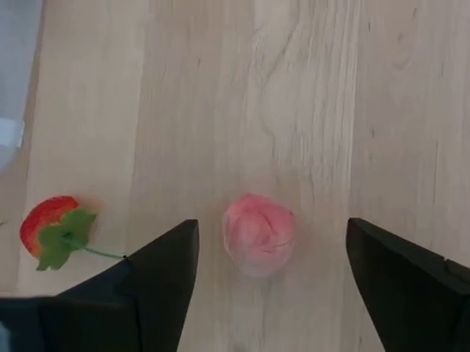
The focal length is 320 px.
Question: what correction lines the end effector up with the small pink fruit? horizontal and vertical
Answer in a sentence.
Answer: Go 0.004 m left and 0.002 m down.

